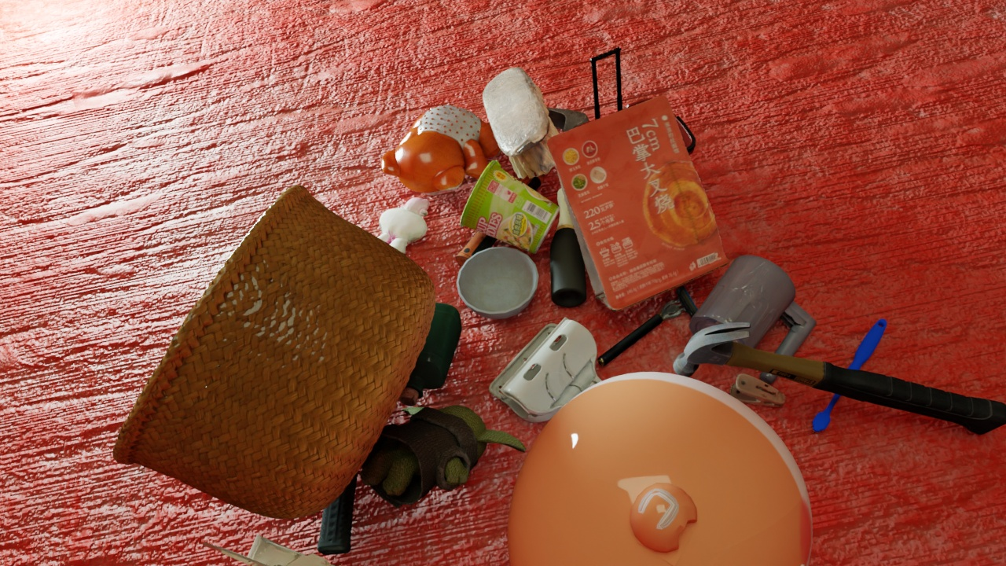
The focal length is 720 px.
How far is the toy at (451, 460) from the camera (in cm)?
78.0
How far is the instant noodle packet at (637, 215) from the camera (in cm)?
88.2
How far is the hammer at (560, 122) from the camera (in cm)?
104.9
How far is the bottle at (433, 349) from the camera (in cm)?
87.4
